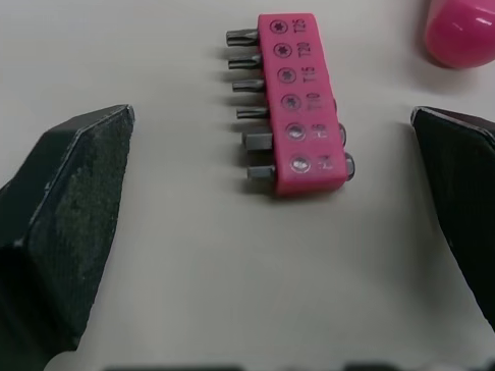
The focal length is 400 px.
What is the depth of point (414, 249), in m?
0.089
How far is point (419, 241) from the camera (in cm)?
9.0
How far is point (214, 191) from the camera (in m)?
0.093
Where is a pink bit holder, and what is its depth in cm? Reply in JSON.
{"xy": [303, 135], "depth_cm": 8.8}
